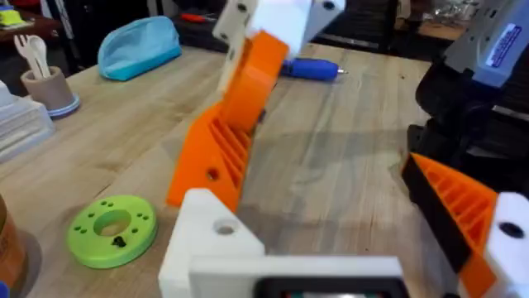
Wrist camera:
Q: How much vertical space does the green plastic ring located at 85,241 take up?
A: 23 millimetres
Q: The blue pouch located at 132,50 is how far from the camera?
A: 654 millimetres
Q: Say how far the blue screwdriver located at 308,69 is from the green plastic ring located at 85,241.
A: 542 millimetres
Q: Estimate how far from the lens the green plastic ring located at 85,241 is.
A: 308 millimetres
